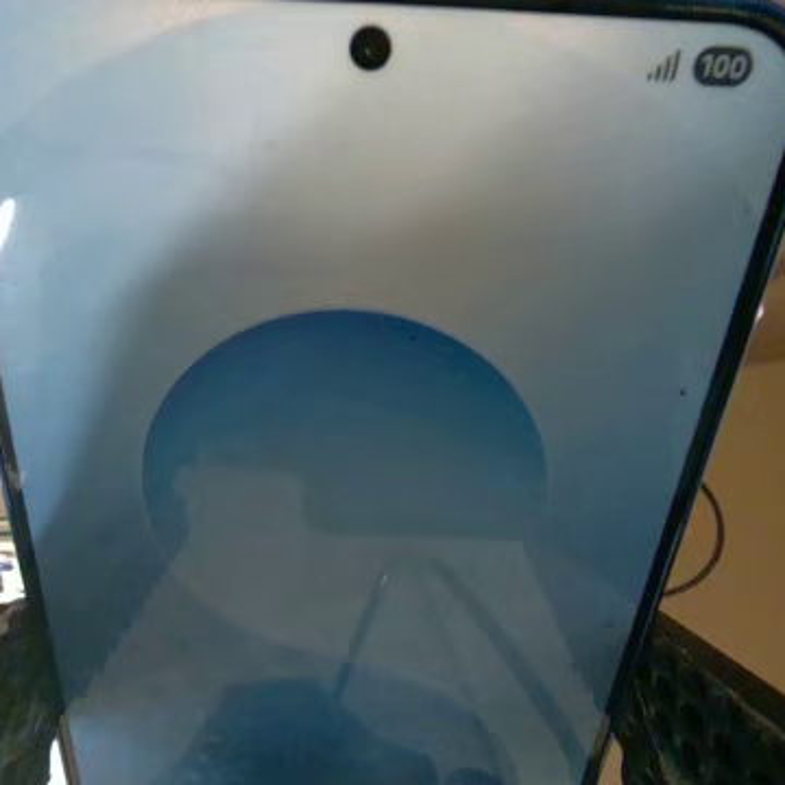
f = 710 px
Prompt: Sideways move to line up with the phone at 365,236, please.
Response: The off-center distance of the phone at 365,236 from the gripper centerline is 0.1 inches right.

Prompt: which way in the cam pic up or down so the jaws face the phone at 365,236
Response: To face the phone at 365,236 head-on, the arm should shift in its camera frame up.

